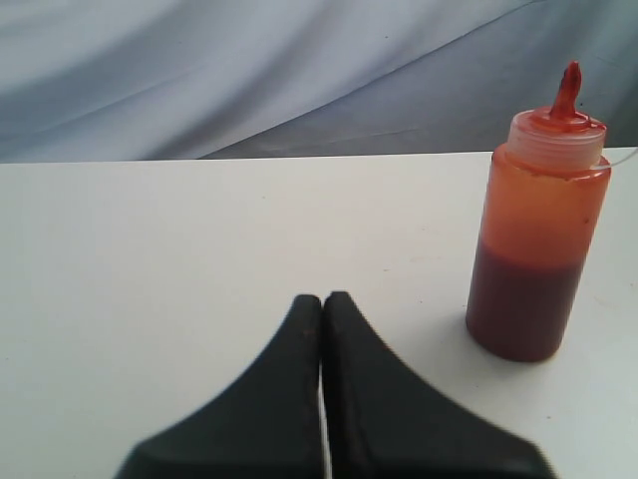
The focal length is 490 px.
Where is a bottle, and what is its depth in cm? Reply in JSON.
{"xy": [550, 174], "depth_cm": 29.2}
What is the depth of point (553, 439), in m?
0.309
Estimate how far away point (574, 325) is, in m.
0.393
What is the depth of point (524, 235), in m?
0.315
